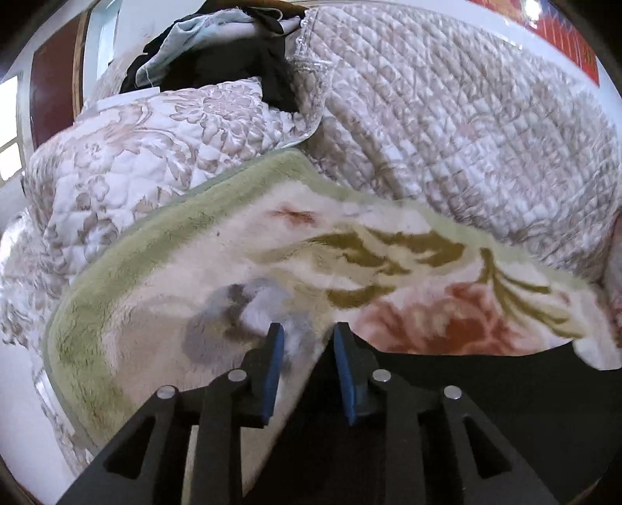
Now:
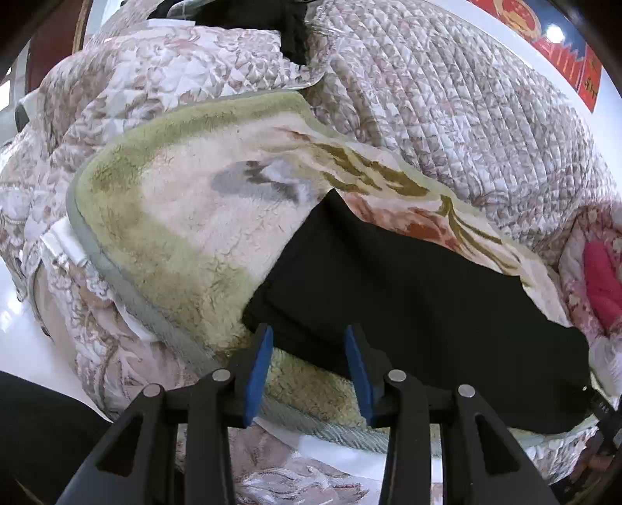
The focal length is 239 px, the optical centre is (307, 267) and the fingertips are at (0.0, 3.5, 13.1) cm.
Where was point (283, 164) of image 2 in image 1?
[272, 293]
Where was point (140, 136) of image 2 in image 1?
[92, 286]
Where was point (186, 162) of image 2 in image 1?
[151, 309]
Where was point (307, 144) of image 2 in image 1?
[307, 238]
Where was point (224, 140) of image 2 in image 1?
[200, 255]
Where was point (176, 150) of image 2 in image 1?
[136, 296]
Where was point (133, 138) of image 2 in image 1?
[85, 289]
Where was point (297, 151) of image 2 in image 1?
[291, 262]
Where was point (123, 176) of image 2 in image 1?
[84, 346]
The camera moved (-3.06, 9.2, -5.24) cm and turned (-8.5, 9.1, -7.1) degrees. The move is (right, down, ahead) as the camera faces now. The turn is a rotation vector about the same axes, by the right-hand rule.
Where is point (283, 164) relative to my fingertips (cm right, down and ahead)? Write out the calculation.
Match in image 1: (272, 293)
Lens distortion: too large to triangulate
Estimated depth: about 22.3 cm
Right of the camera: about -2.3 cm
Down from the camera: about -10.3 cm
Offset = (right, down, depth) - fingertips = (-2.3, -10.3, 22.3) - (0.0, 3.5, 13.1) = (-2.3, -13.8, 9.2) cm
Between the fingers? no
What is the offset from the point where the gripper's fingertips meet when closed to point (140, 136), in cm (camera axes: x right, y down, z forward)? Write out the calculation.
Match in image 1: (92, 286)
Lens distortion: too large to triangulate
Estimated depth: about 15.2 cm
Right of the camera: about -14.9 cm
Down from the camera: about -11.7 cm
Offset = (right, down, depth) - fingertips = (-14.9, -11.7, 15.2) - (0.0, 3.5, 13.1) = (-14.9, -15.2, 2.1) cm
Between the fingers? no
